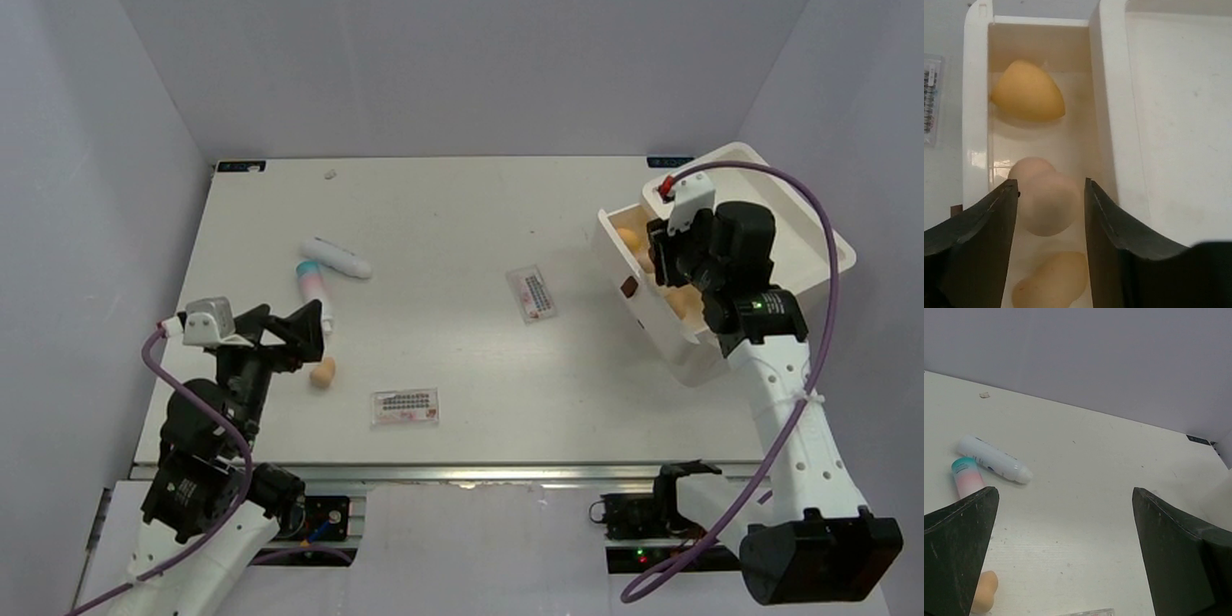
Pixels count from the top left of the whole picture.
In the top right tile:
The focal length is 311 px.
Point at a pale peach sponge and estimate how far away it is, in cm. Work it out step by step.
Pixel: (1047, 293)
Opposite edges: (1035, 269), (1070, 304)
Span in the image = √((1070 - 1035)² + (304 - 269)²) = 49 px
Actual span ≈ 3.2 cm
Distance from the camera = focal length × actual span / span in the image = 311 × 3.2 / 49 = 20.3 cm
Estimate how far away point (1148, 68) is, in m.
0.184
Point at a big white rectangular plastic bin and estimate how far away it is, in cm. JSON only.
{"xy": [1205, 115], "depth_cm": 18.7}
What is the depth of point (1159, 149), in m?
0.176
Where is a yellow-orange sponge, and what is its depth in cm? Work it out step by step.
Pixel: (1027, 92)
Opposite edges: (1002, 74), (1057, 119)
Span in the image = √((1057 - 1002)² + (119 - 74)²) = 71 px
Actual span ≈ 5.2 cm
Distance from the camera = focal length × actual span / span in the image = 311 × 5.2 / 71 = 22.8 cm
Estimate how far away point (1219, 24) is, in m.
0.202
